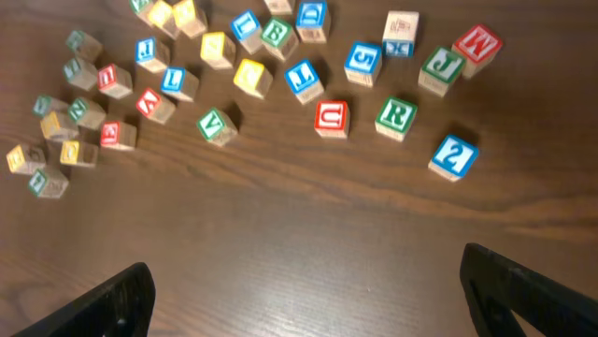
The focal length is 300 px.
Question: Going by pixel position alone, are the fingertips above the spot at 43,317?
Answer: Yes.

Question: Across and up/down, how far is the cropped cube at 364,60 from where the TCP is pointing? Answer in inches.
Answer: 2.6 inches to the right and 1.7 inches up.

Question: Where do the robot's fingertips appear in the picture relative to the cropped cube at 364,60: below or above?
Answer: Below.

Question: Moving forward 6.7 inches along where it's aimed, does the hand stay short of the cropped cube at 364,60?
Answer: Yes.

